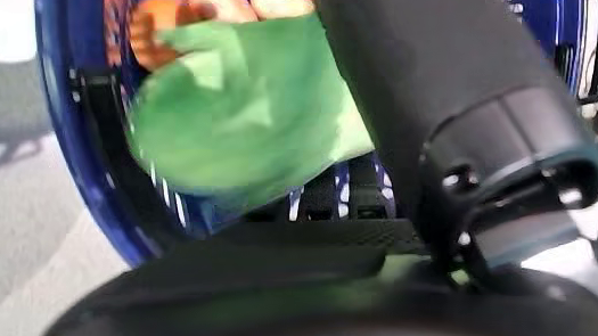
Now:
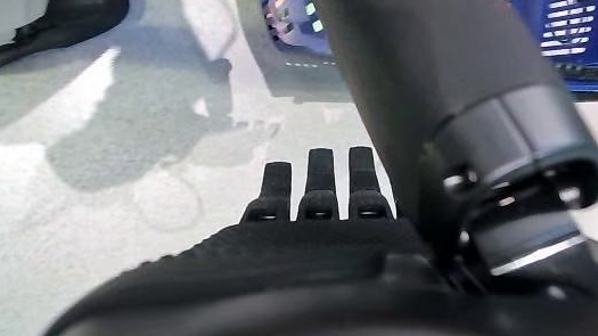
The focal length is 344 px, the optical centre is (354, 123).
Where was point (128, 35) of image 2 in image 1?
out of view
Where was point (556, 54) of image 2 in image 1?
hidden
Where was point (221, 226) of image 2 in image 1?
hidden
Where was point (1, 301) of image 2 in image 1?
out of view
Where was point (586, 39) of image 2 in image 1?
hidden
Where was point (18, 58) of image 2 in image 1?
out of view
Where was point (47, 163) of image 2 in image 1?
out of view
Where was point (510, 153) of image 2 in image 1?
on the gripper
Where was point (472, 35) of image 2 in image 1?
on the gripper
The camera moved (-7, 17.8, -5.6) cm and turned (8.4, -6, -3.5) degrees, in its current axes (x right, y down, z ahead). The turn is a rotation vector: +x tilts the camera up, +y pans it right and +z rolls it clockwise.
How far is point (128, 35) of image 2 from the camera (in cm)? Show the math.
Match in image 1: out of view, so can't triangulate
Depth by eye ≈ 44.4 cm
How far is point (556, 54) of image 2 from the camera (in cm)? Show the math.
Match in image 1: hidden, so can't triangulate
Depth by eye ≈ 48.1 cm
